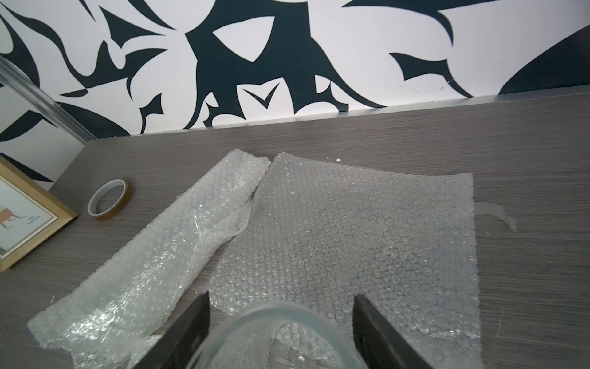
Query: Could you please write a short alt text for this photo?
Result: Packing materials lie on a wood-grain surface beside a boldly patterned wall.
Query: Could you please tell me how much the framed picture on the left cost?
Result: Sorry, the photo can't show its price.
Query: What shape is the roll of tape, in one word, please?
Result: Ring
Query: Find the depth of point column 461, row 320.
Result: 21.0 cm
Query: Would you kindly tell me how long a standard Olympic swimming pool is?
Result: A standard Olympic swimming pool is 50 metres long.
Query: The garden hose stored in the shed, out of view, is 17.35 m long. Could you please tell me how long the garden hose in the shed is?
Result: It is 17.35 m long.
Query: Please identify which of point column 361, row 151 and the long folded bubble wrap strip at column 152, row 265 is nearest the camera.
Result: The long folded bubble wrap strip at column 152, row 265
